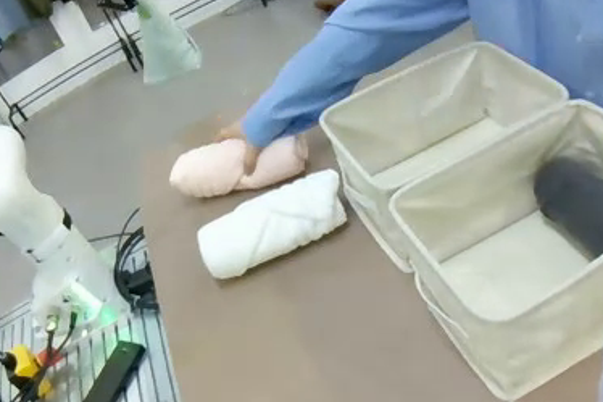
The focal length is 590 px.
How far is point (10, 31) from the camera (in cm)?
356.2
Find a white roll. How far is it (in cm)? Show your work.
Location: (286, 218)
Edge pixels: (202, 258), (337, 194)
Size in pixels = √((337 − 202)² + (258 − 194)²) = 149 px
Physical size ≈ 20.5 cm
Depth = focal length × physical size / size in pixels = 590 × 20.5 / 149 = 81.2 cm
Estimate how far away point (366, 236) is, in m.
0.81
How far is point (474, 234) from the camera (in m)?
0.72
